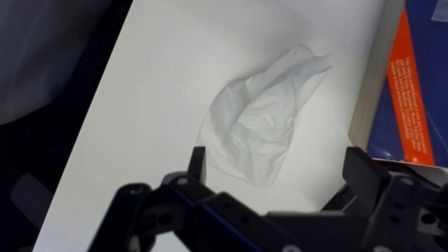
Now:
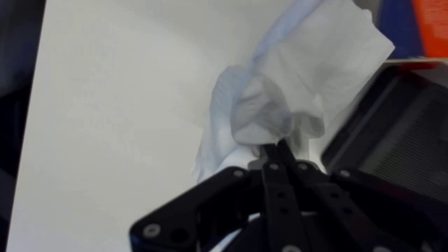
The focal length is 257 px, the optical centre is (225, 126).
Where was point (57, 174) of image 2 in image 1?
[90, 192]
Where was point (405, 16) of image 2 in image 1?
[392, 130]
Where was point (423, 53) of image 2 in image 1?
[404, 158]
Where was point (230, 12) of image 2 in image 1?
[258, 93]
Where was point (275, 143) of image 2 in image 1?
moved
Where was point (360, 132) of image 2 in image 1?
[351, 199]
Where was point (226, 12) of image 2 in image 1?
[256, 92]
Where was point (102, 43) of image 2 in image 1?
[150, 98]
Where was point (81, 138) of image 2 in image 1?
[117, 167]
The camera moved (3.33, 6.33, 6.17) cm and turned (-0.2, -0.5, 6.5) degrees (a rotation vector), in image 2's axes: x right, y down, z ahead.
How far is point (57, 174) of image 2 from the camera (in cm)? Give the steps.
Match in image 1: (90, 192)
Lens distortion: small
Corrected for the turn = (90, 192) rotated by (0.2, 0.5, -6.5) degrees = (101, 205)
Shift in x = 101 - 57 = 44 px
Pixels from centre = 101 - 225 = -124 px
Depth = (focal length × move right - pixels from centre × move ahead) / shift = (257 × 3.33 - (-124) × 6.17) / 44 = (855.81 - (-765.08)) / 44 = 1620.89 / 44 = 36.8 cm
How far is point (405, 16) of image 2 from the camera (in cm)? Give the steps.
Match in image 1: (392, 130)
Lens distortion: small
Corrected for the turn = (392, 130) rotated by (0.2, 0.5, -6.5) degrees = (395, 110)
Shift in y = 110 - 16 = 94 px
Pixels from centre = 110 - 126 = -16 px
Depth = (focal length × move down - pixels from centre × move ahead) / shift = (257 × 6.33 - (-16) × 6.17) / 94 = (1626.81 - (-98.72)) / 94 = 1725.53 / 94 = 18.4 cm
